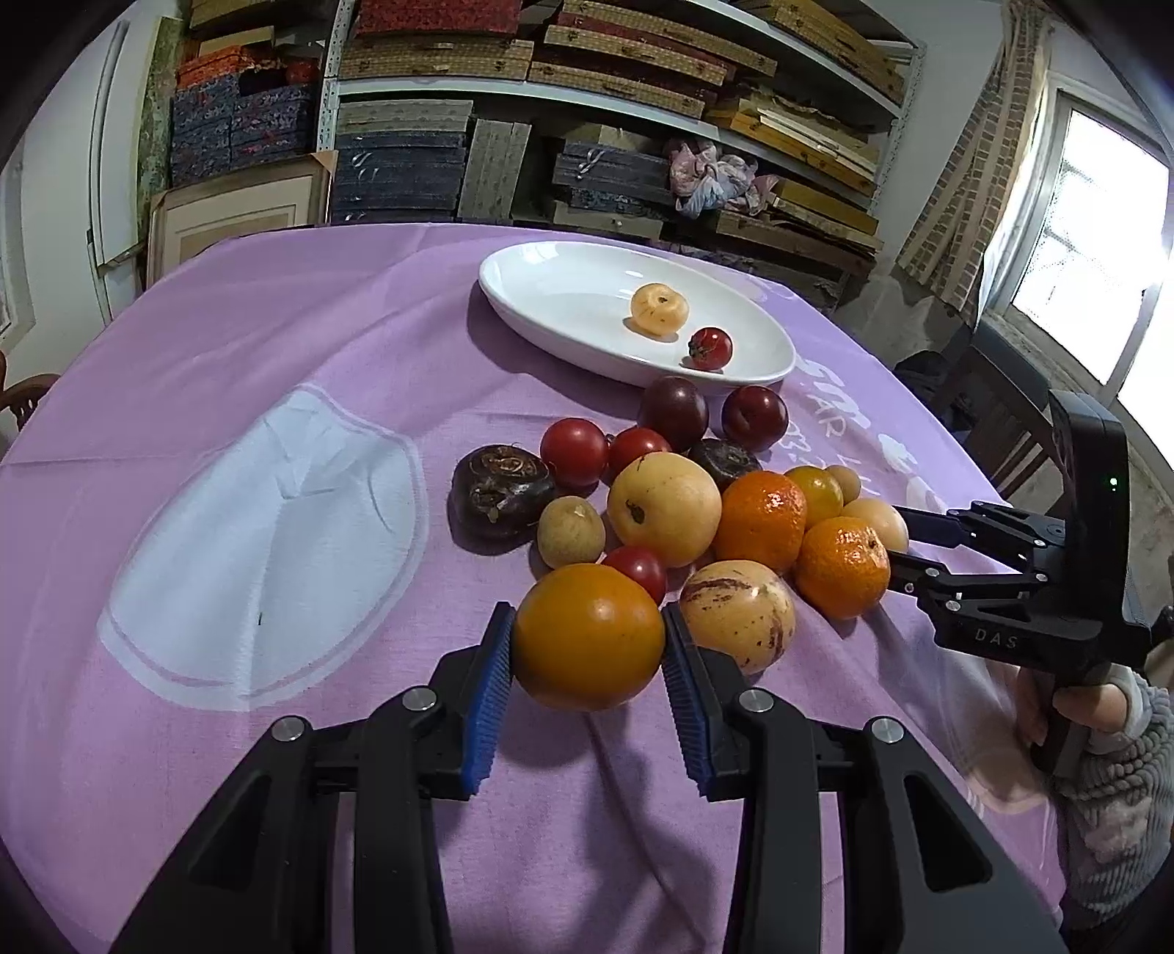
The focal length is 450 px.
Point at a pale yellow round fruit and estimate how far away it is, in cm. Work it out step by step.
Position in the image: (662, 505)
Edge pixels: (616, 478), (715, 533)
Size in pixels = √((715 − 616)² + (533 − 478)²) = 113 px
Actual size ≈ 4.4 cm
Depth = focal length × actual size ÷ size in pixels = 450 × 4.4 ÷ 113 = 17.5 cm
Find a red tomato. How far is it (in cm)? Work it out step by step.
Position in the image: (572, 442)
Edge pixels: (557, 421), (595, 482)
Size in pixels = √((595 − 557)² + (482 − 421)²) = 72 px
Actual size ≈ 3.2 cm
Depth = focal length × actual size ÷ size in pixels = 450 × 3.2 ÷ 72 = 20.0 cm
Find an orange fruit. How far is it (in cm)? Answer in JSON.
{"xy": [764, 508], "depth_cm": 17.1}
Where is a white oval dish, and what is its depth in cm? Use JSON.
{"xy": [564, 296], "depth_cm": 36.0}
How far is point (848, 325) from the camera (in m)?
1.571
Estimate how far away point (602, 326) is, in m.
0.331
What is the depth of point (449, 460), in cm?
20.5
